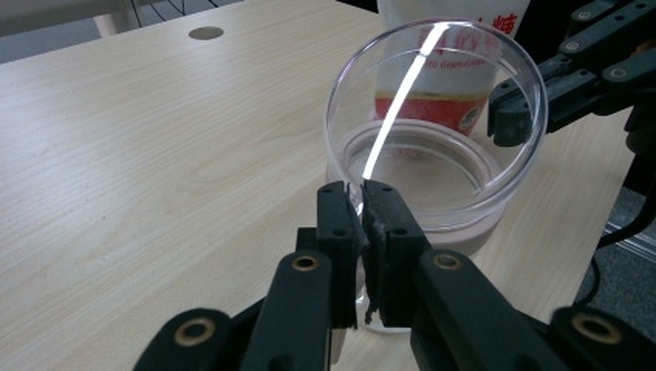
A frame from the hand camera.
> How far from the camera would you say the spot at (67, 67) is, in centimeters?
Approximately 39.5 cm.
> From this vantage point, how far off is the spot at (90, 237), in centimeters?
22.7 cm.
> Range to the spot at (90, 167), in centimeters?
Close to 27.6 cm.
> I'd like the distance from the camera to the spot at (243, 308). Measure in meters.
Approximately 0.197 m.
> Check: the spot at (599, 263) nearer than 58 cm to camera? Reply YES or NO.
NO
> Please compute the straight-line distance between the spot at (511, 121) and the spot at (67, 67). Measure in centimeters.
It's about 47.6 cm.
